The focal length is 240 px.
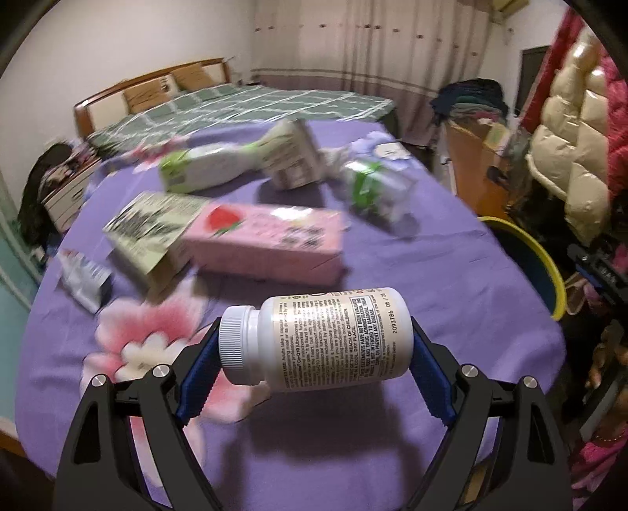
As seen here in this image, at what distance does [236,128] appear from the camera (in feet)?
1.295

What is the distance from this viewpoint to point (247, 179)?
11.77 inches

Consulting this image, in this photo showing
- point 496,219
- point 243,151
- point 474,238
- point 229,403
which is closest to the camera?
point 229,403

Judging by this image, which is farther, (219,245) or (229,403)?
(219,245)

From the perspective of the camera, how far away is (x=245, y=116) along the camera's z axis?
118.0 centimetres

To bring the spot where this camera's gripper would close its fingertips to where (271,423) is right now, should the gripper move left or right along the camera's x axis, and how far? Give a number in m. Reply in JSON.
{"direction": "left", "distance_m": 0.024}

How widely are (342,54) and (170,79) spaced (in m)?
1.964

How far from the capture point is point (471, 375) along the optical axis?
0.202 feet

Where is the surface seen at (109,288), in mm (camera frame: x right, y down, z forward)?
(-190, 28, 166)

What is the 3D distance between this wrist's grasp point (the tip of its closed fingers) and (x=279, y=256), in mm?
56

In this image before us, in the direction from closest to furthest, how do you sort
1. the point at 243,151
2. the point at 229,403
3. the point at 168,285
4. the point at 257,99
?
the point at 229,403 < the point at 168,285 < the point at 243,151 < the point at 257,99

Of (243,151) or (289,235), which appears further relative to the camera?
(243,151)

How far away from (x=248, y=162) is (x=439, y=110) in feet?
7.336

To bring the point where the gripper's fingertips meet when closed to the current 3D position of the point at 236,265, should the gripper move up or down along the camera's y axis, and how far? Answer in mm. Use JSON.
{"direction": "up", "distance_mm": 29}

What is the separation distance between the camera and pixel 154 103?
1473 millimetres

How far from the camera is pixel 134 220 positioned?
19.3 cm

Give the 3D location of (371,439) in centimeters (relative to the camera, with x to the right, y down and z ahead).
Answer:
(3.5, 10.6, 11.0)

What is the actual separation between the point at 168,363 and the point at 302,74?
3354mm

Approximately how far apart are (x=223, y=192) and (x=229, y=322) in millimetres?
224

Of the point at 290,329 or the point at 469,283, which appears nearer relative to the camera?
the point at 290,329

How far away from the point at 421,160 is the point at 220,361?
8.785 feet

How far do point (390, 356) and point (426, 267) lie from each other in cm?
13.7

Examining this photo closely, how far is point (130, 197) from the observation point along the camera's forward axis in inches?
11.04

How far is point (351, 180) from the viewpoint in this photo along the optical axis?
0.247 metres

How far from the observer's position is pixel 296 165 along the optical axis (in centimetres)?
23.6

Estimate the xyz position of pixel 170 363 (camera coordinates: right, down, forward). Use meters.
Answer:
(-0.098, 0.072, 0.135)

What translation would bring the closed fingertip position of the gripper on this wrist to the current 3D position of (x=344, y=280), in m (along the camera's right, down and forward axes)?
(0.026, -0.018, 0.061)
